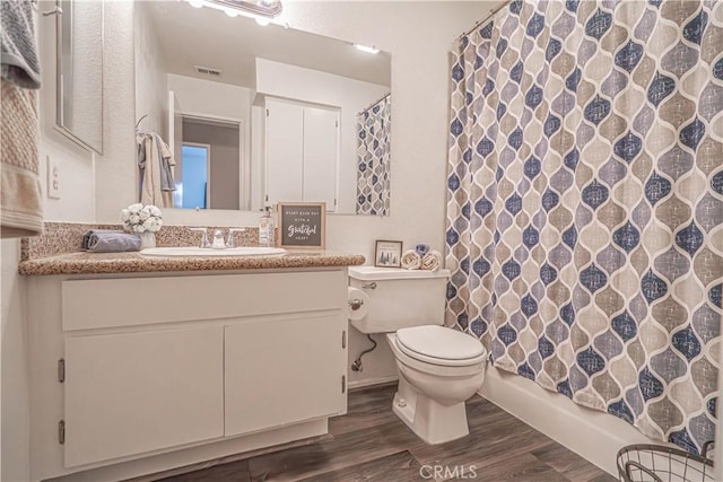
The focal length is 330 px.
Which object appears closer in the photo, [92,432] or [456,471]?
[92,432]

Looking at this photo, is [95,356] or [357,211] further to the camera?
[357,211]

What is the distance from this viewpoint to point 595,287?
1295 mm

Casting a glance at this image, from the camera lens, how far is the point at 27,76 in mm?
602

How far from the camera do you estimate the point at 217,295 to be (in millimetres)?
1145

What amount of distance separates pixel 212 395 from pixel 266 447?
41 centimetres

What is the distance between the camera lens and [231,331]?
3.84 feet

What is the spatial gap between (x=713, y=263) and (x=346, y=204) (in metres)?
1.49

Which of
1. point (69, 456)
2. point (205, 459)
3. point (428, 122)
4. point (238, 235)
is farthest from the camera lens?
point (428, 122)

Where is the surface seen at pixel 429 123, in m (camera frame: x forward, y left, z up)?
(2.07, -0.43, 0.74)

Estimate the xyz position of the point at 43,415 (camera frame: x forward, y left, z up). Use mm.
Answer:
(988, 948, -522)

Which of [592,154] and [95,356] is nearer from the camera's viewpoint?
[95,356]

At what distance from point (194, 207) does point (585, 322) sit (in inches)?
71.0

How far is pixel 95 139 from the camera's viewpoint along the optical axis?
54.0 inches

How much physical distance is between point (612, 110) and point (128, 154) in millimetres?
2016

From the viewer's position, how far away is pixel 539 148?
5.03ft

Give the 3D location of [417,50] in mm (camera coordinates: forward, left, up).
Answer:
(2021, -341, 1164)

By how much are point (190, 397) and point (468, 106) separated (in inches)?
78.5

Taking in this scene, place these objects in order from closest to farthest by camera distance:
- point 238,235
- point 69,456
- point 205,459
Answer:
point 69,456, point 205,459, point 238,235

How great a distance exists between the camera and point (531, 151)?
1570 mm

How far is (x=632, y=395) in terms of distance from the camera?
1185mm

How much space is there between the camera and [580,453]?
139 centimetres

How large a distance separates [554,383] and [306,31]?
2110mm
